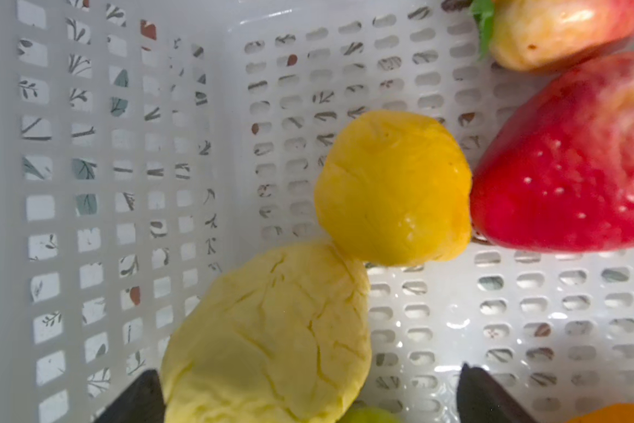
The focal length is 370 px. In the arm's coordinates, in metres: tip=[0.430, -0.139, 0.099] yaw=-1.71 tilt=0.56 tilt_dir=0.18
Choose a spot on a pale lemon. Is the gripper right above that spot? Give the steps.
Pale lemon: at (268, 363)
Where the gripper would land: (315, 371)
Gap right in the image ≈ -0.013 m
Gap up in the image ≈ 0.003 m
Image right, in the arm's axes = (cos(yaw), sin(yaw)) = (cos(-1.71), sin(-1.71)) = (-0.139, -0.990)
Image up, in the arm's axes = (-sin(yaw), cos(yaw)) = (0.990, -0.139)
Move = gap right × image right + gap up × image up = -0.013 × (-0.139, -0.990) + 0.003 × (0.990, -0.139) = (0.005, 0.012) m
Goal = tip + move = (0.430, -0.139) + (0.005, 0.012) = (0.435, -0.127) m
Length of the move = √(0.005² + 0.012²) = 0.013 m
Lined up (within 0.02 m)? 0.013 < 0.02, so yes
